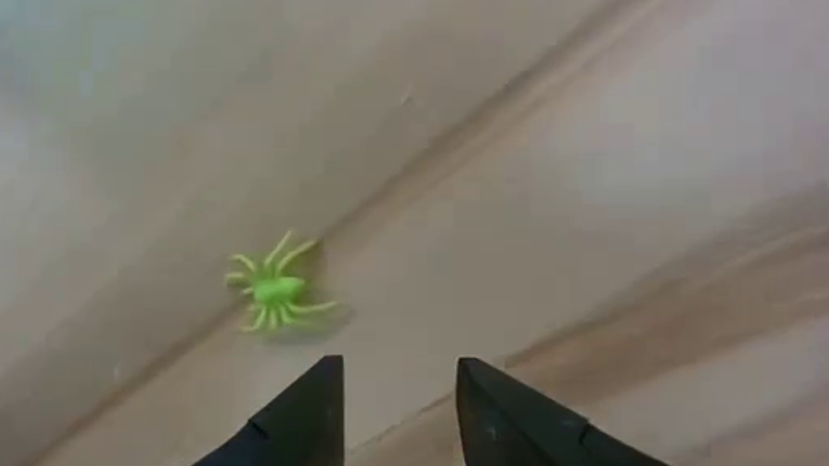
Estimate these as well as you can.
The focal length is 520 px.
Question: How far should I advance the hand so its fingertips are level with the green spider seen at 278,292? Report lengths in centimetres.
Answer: 4 centimetres in the pointing direction.

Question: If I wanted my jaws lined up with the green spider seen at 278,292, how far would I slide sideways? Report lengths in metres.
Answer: 0.03 metres left, more or less.

